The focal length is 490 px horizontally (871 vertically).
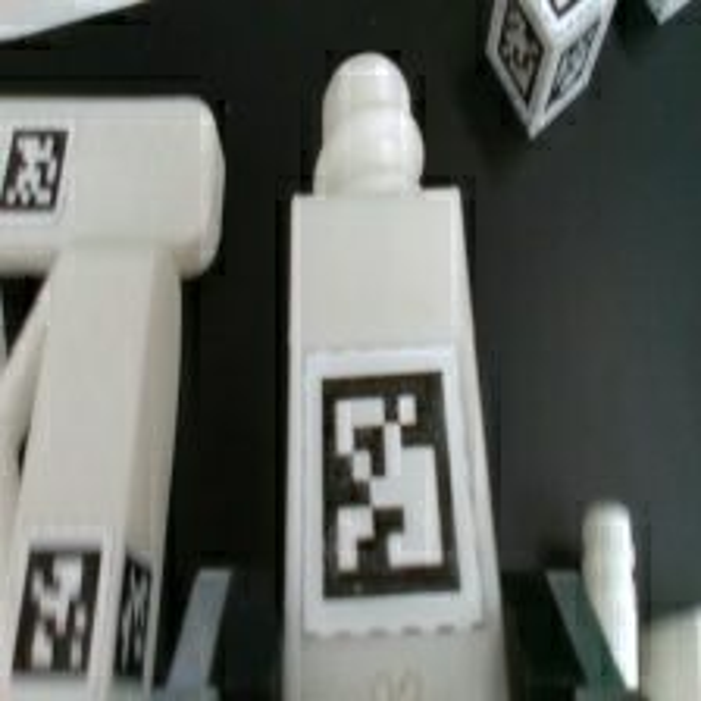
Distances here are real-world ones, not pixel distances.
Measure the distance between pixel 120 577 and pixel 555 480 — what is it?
0.135 meters

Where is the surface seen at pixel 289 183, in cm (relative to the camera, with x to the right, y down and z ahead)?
(-2.6, -3.6, 19.7)

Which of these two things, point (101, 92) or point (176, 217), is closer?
point (176, 217)

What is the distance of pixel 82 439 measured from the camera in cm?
14.1

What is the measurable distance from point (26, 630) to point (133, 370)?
0.046m

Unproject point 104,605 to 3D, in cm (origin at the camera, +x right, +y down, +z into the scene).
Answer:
(-6.6, 3.9, 13.1)

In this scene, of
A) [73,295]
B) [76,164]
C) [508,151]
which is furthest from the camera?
[508,151]

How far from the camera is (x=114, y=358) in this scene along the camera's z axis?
0.147 m

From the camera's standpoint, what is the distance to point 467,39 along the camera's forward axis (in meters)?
0.213

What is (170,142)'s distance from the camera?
0.176 metres

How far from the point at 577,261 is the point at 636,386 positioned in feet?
0.107

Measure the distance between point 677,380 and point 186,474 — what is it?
17.2 centimetres

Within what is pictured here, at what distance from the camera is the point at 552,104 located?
0.197 metres

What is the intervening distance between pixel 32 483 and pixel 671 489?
197 mm

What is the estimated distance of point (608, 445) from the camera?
0.556 ft

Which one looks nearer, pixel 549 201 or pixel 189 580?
pixel 189 580

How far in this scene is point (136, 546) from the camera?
0.471ft

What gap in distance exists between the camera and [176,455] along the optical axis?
17.1 centimetres

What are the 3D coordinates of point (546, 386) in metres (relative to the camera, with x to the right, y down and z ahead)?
(0.067, 0.008, 0.175)

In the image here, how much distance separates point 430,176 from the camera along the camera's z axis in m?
0.197

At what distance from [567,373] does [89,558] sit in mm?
155

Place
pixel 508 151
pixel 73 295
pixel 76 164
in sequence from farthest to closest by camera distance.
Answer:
1. pixel 508 151
2. pixel 76 164
3. pixel 73 295
